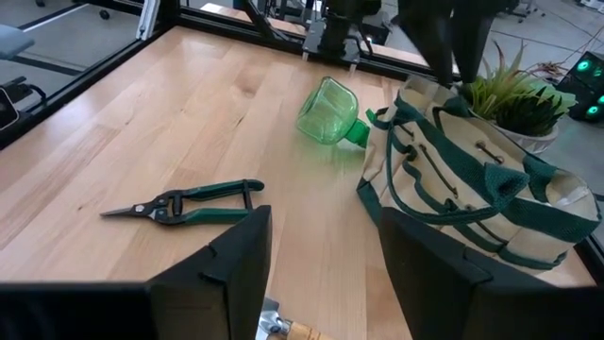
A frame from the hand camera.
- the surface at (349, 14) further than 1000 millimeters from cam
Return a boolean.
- false
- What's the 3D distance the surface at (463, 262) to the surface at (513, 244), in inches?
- approx. 7.7 inches
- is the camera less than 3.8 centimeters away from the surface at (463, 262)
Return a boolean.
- false
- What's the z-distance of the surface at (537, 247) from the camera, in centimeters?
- approx. 21.5 centimeters
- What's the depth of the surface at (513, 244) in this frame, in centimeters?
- approx. 22.0 centimeters
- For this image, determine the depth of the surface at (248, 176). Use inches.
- approx. 15.0 inches
